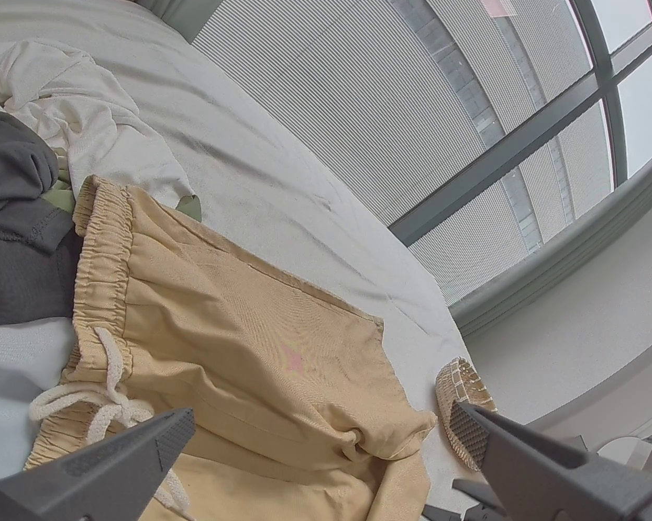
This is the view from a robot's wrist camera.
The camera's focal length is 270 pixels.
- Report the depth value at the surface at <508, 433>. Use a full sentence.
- The camera is separated from the surface at <508, 433> by 6.1 cm.
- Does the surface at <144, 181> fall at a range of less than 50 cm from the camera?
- yes
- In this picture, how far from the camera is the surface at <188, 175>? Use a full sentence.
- The camera's distance to the surface at <188, 175> comes out to 33.2 cm.
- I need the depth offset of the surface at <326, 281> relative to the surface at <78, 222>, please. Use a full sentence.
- The depth of the surface at <326, 281> exceeds that of the surface at <78, 222> by 29.9 cm.
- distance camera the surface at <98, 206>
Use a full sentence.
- Relative to the camera, the surface at <98, 206> sits at a depth of 14.9 cm.
